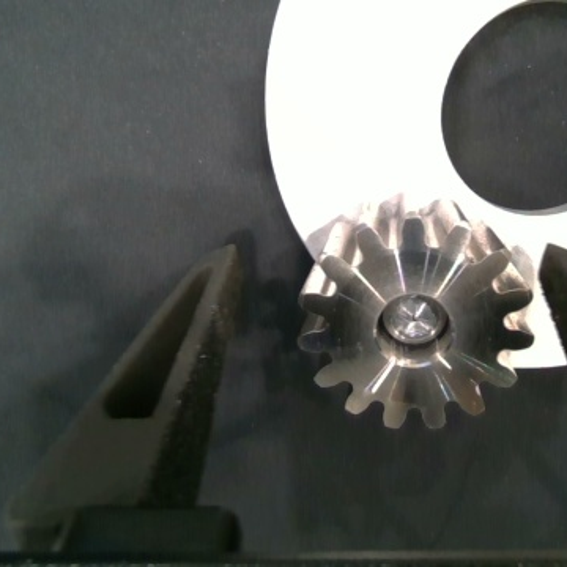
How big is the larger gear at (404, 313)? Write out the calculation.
True size ≈ 4.7 cm
Endpoints: (307, 311), (523, 316)
Size in the image = √((523 − 307)² + (316 − 311)²) = 216 px
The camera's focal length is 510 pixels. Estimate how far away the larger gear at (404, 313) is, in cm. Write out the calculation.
Distance from the camera = focal length × true size ÷ size in the image = 510 × 4.7 ÷ 216 = 11.1 cm
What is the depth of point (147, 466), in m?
0.07
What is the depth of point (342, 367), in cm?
11.2
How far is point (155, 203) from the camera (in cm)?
14.4
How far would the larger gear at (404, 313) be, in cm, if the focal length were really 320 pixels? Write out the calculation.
Distance from the camera = focal length × true size ÷ size in the image = 320 × 4.7 ÷ 216 = 7.0 cm
